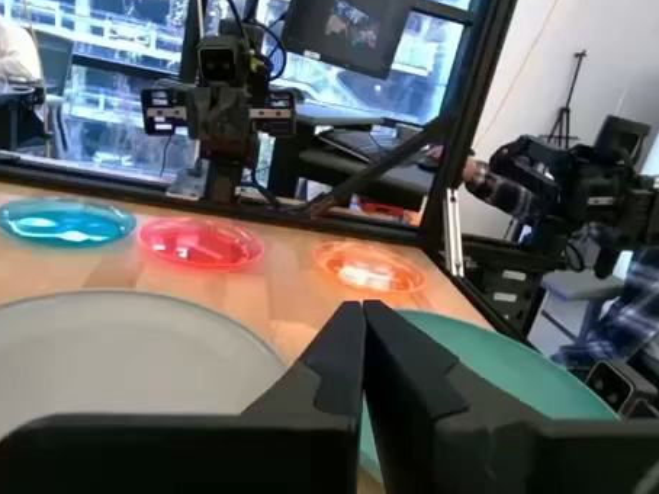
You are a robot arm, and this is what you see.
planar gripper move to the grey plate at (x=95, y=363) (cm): 18.1 to the left, 16.0 down
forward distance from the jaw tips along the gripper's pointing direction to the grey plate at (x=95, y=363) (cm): 20.9
